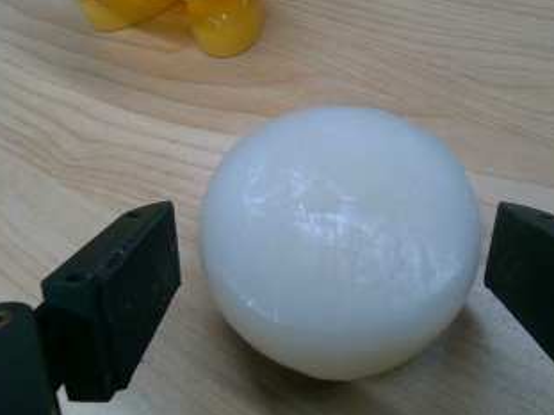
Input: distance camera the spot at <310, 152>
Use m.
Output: 0.09 metres from the camera.
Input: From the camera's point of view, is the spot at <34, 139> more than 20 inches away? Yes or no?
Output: no
